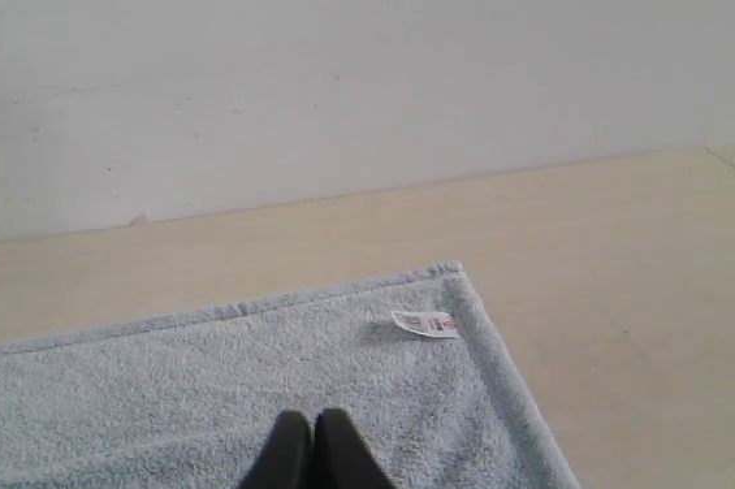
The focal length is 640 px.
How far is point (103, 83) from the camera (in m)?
0.629
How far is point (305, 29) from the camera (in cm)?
60.1
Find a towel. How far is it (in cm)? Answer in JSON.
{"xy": [138, 416], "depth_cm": 41.9}
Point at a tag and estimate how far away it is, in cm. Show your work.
Location: (426, 324)
Edge pixels: (394, 323), (454, 325)
Apparent size = √((454 - 394)² + (325 - 323)²) = 60 px
Real size ≈ 4.3 cm
Depth = focal length × real size / apparent size = 640 × 4.3 / 60 = 45.9 cm
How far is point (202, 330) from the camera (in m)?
0.496
